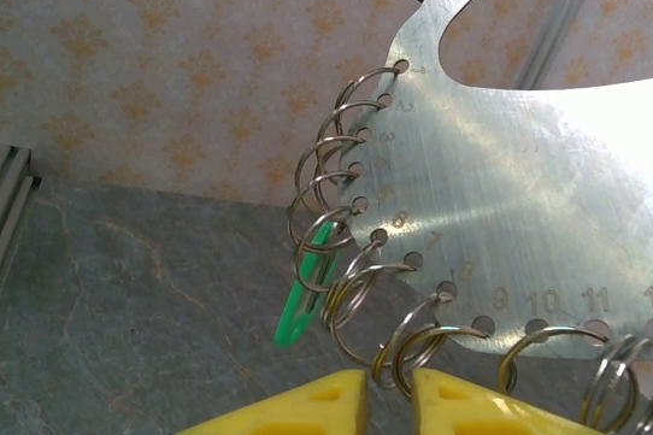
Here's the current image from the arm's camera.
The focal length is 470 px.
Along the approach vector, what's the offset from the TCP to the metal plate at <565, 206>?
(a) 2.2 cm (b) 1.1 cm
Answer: (b)
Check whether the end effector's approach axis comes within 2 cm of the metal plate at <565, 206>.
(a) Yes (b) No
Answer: (b)
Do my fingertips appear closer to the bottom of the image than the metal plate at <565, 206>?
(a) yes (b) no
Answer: (a)
